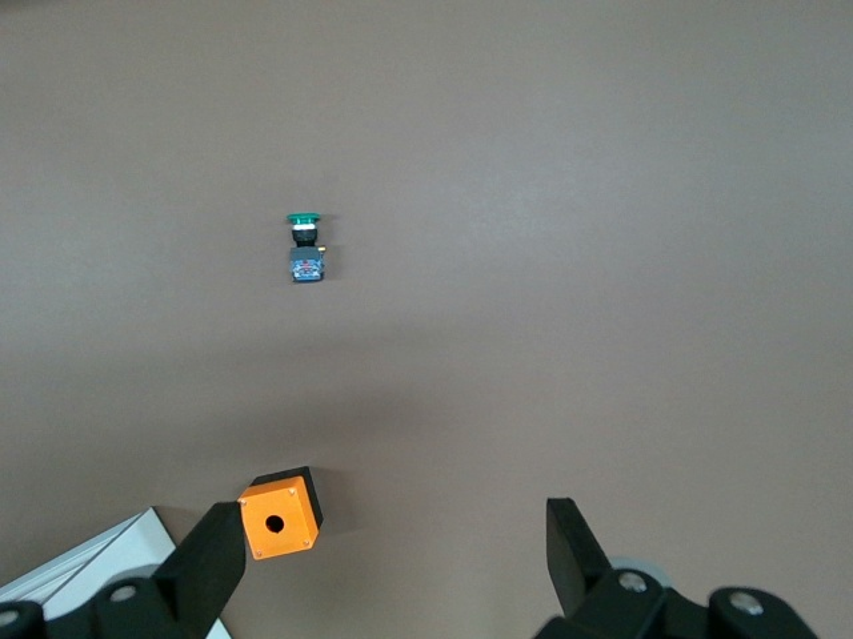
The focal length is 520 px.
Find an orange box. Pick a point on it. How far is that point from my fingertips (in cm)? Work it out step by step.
Where the fingertips would meet: pixel (395, 509), depth ≈ 16.4 cm
Orange box: pixel (280, 506), depth ≈ 59.7 cm
Forward = object depth - fingertip depth = 59.7 - 16.4 = 43.3 cm
Right of the fingertips ≈ -16.2 cm
Down from the fingertips ≈ 15.5 cm
Straight-line distance = sqrt(forward^2 + right^2 + down^2) = sqrt(43.3^2 + (-16.2)^2 + 15.5^2) = 48.8 cm
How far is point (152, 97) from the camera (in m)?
0.605
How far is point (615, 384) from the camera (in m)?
0.640
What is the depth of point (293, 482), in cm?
61.2
